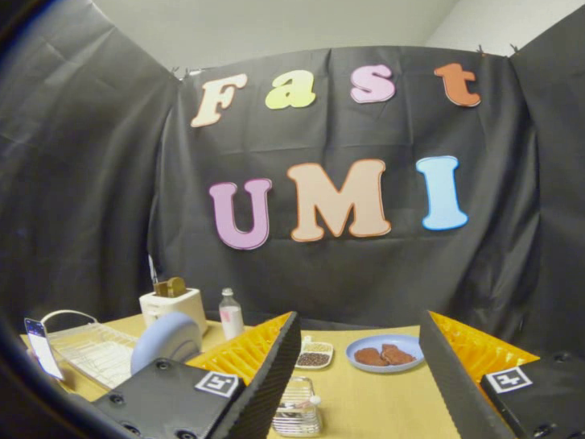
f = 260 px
Identify whichever of point (294, 195) and point (436, 296) lies farther from the camera.
Point (294, 195).
Identify whichever of point (333, 93) and point (537, 370) lies farther from the camera.
Point (333, 93).
Identify whichever of point (446, 307) and point (269, 32) lies farther from the camera.
Point (269, 32).
Depth of point (430, 36) from the viewer? [inches] Round it. Say it as you would aloud.
Sixty-nine inches.
